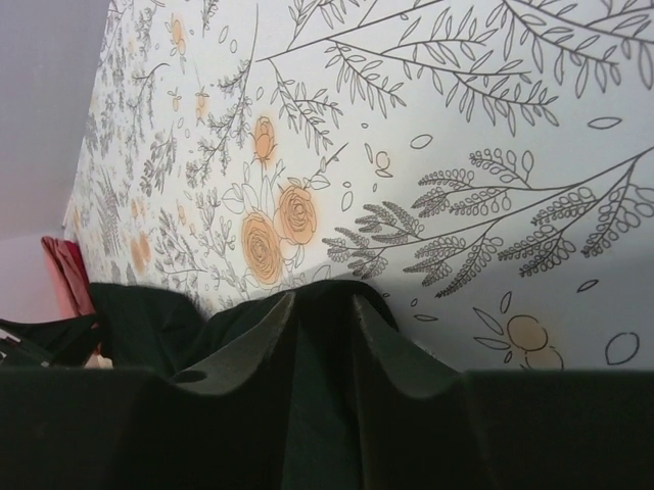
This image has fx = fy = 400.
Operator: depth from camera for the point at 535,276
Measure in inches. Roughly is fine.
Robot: 4 in
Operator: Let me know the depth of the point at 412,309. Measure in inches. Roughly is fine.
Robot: 5 in
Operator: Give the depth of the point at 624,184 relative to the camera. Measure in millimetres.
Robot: 83 mm
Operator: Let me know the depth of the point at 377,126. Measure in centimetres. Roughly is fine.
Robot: 13 cm
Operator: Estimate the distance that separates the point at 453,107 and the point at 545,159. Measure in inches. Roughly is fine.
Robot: 1 in
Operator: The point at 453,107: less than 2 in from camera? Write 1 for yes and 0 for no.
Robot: 0
